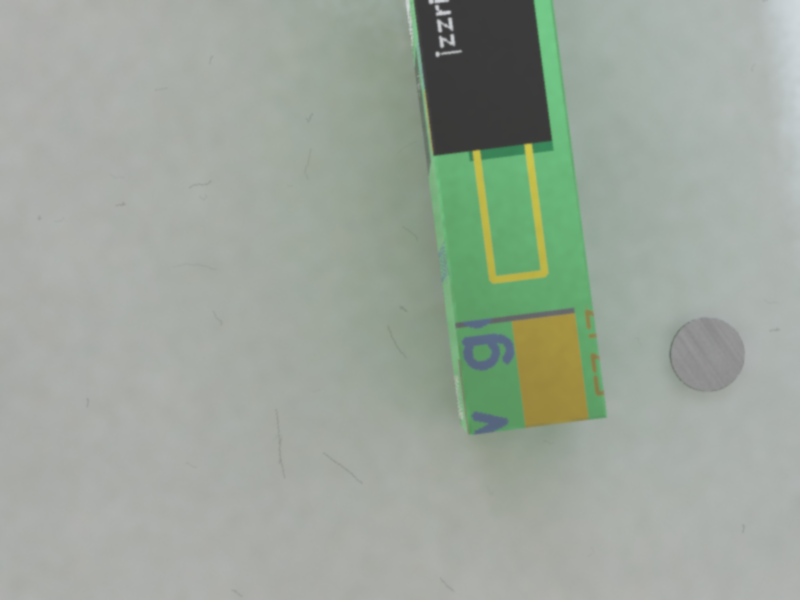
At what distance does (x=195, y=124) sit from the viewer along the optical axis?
636 millimetres

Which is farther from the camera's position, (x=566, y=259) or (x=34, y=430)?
(x=34, y=430)

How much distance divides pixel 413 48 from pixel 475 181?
0.08 metres

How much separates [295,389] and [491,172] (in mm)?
116

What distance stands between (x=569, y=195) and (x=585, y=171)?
8.5cm

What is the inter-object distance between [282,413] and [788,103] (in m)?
0.18

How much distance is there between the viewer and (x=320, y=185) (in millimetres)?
636

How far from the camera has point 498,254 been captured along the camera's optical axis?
1.812 feet

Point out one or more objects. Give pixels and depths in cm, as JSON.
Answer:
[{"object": "coin", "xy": [707, 354], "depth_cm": 63.3}]

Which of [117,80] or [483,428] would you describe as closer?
[483,428]

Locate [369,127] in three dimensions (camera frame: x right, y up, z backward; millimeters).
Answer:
(-9, 53, -636)

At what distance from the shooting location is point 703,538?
63.3 cm

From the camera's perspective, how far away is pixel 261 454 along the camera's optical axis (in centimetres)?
63.4

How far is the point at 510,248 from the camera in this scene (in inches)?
21.74

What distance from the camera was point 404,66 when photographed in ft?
2.09

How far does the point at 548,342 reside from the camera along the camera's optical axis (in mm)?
552

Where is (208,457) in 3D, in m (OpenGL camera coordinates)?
(-0.058, -0.048, -0.634)
